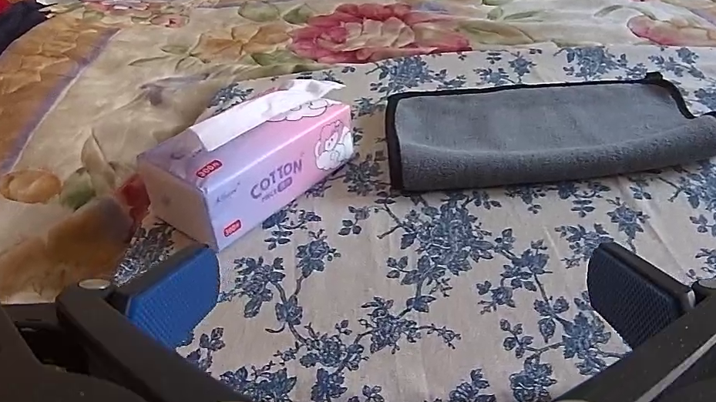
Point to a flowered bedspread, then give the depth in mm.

(363,21), 908 millimeters

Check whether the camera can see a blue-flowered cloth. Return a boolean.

True

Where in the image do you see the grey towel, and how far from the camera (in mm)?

(552,134), 499 millimeters

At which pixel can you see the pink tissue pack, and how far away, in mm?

(247,163), 387 millimeters

